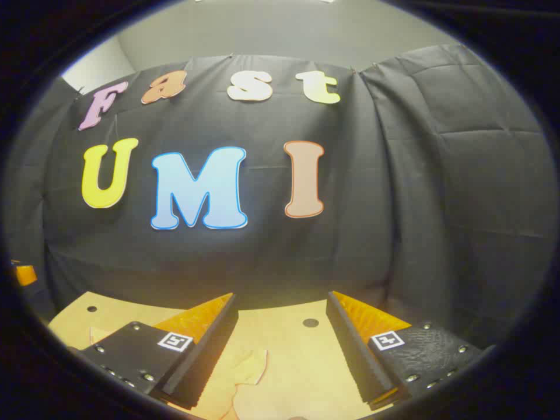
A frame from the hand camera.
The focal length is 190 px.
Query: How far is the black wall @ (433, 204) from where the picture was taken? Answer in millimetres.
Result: 490 millimetres
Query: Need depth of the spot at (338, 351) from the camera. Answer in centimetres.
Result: 33.9 centimetres
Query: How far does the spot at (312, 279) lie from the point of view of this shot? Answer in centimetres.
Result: 65.4 centimetres
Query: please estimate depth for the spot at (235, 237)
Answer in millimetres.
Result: 610 millimetres
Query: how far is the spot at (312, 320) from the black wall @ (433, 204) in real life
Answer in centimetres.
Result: 62.0 centimetres
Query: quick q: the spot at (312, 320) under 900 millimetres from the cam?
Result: Yep
